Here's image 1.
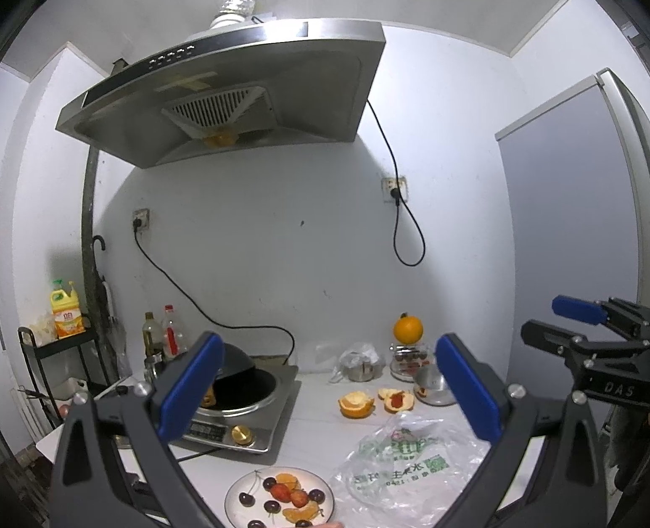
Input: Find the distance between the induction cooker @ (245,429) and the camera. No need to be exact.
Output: 16 inches.
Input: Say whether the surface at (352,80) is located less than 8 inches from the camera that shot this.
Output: No.
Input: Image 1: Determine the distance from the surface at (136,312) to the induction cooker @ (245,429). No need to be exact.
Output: 31 inches.
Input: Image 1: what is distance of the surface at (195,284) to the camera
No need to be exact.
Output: 34 inches.
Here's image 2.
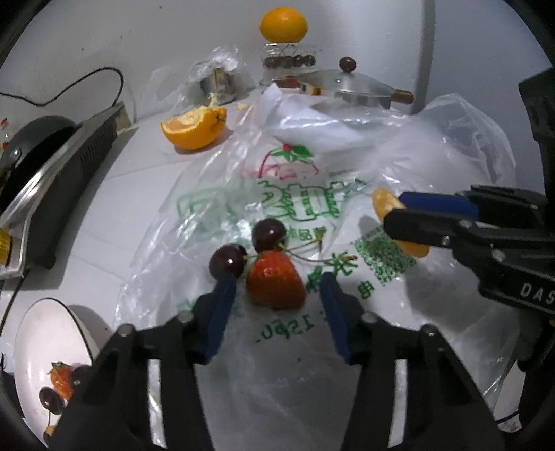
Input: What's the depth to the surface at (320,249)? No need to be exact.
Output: 6 inches.
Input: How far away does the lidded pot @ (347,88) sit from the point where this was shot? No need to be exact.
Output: 10 inches.
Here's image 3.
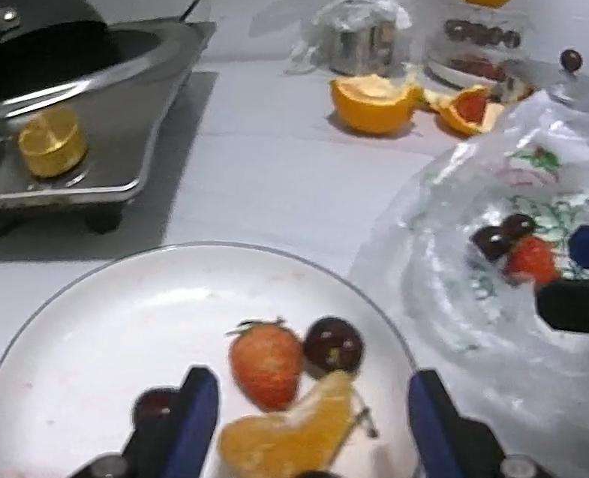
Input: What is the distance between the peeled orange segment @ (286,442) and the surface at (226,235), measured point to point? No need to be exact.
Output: 7 inches.
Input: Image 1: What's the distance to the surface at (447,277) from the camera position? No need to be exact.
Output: 35 inches.
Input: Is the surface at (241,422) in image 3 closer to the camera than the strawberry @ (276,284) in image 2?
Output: No.
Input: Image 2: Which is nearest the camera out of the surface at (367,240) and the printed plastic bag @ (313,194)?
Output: The surface at (367,240).
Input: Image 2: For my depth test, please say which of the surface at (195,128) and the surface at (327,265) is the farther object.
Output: The surface at (195,128).
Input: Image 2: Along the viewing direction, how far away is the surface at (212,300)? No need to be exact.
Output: 3 inches.
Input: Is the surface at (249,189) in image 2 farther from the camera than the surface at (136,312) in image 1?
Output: No.
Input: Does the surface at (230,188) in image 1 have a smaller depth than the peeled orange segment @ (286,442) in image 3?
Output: No.
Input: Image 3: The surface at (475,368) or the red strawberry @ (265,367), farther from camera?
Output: The surface at (475,368).
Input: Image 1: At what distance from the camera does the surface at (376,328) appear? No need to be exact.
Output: 35 inches.
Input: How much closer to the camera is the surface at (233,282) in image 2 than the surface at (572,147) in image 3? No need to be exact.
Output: 7 inches.
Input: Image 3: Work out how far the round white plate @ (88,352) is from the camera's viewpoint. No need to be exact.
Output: 8 inches.
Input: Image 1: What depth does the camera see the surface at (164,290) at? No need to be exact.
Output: 34 inches.
